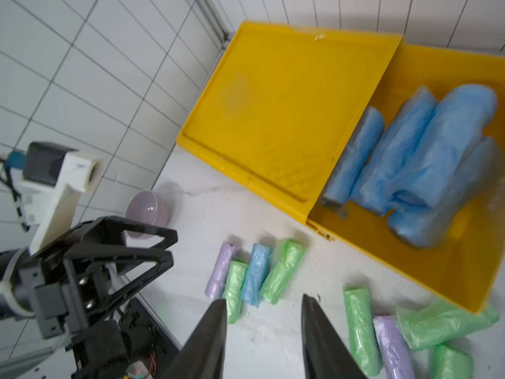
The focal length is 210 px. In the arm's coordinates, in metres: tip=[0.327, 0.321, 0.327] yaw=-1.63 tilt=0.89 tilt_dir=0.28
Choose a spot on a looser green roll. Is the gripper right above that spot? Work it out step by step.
Looser green roll: at (357, 299)
Where the gripper would land: (331, 286)
Offset right in the image ≈ 0.039 m
Offset up in the image ≈ -0.015 m
Image right, in the arm's axes = (cos(yaw), sin(yaw)) = (cos(-1.63), sin(-1.63)) = (-0.059, -0.998)
Image up, in the arm's axes = (-sin(yaw), cos(yaw)) = (0.998, -0.059)
Move = offset right × image right + offset up × image up = 0.039 × (-0.059, -0.998) + (-0.015) × (0.998, -0.059) = (-0.017, -0.038) m
Goal = tip + move = (0.327, 0.321) + (-0.017, -0.038) = (0.310, 0.283) m
Length of the move = √((-0.017)² + (-0.038)²) = 0.042 m
Lined up (within 0.02 m)? 0.042 ≥ 0.02, so no
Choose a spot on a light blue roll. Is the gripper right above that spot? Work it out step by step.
Light blue roll: at (370, 194)
Where the gripper would land: (331, 286)
Offset right in the image ≈ 0.061 m
Offset up in the image ≈ 0.082 m
Image right, in the arm's axes = (cos(yaw), sin(yaw)) = (cos(-1.63), sin(-1.63)) = (-0.059, -0.998)
Image up, in the arm's axes = (-sin(yaw), cos(yaw)) = (0.998, -0.059)
Move = offset right × image right + offset up × image up = 0.061 × (-0.059, -0.998) + 0.082 × (0.998, -0.059) = (0.078, -0.066) m
Goal = tip + move = (0.327, 0.321) + (0.078, -0.066) = (0.405, 0.255) m
Length of the move = √(0.078² + (-0.066)²) = 0.102 m
Lined up (within 0.02 m)? 0.102 ≥ 0.02, so no
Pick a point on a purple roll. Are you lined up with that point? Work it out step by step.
Purple roll: at (216, 283)
Where the gripper would land: (331, 286)
Offset right in the image ≈ -0.216 m
Offset up in the image ≈ 0.000 m
Image right, in the arm's axes = (cos(yaw), sin(yaw)) = (cos(-1.63), sin(-1.63)) = (-0.059, -0.998)
Image up, in the arm's axes = (-sin(yaw), cos(yaw)) = (0.998, -0.059)
Move = offset right × image right + offset up × image up = -0.216 × (-0.059, -0.998) + 0.000 × (0.998, -0.059) = (0.013, 0.216) m
Goal = tip + move = (0.327, 0.321) + (0.013, 0.216) = (0.340, 0.537) m
Length of the move = √(0.013² + 0.216²) = 0.216 m
Lined up (within 0.02 m)? 0.216 ≥ 0.02, so no
